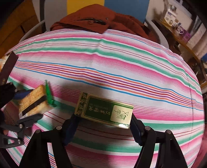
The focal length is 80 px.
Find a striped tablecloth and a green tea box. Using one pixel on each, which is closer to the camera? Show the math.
Striped tablecloth: at (116, 62), depth: about 16.9 cm
Green tea box: at (104, 112), depth: about 9.0 cm
Comparison: 9.0 < 16.9
Closer: green tea box
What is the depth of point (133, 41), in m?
0.204
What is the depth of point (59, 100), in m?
0.134
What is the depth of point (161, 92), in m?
0.146
